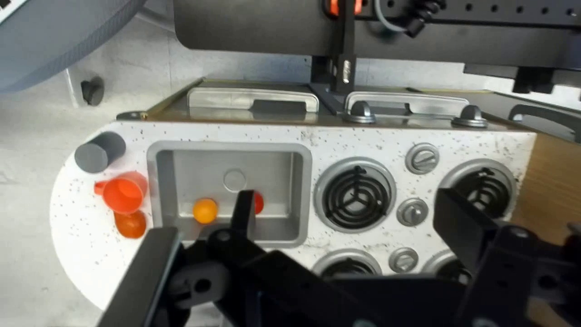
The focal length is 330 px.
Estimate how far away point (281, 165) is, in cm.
60.1
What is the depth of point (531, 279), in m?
0.086
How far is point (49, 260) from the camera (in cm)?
123.7
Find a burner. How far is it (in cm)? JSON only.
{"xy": [356, 199], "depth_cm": 53.2}
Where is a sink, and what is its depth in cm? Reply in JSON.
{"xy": [204, 169], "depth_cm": 59.6}
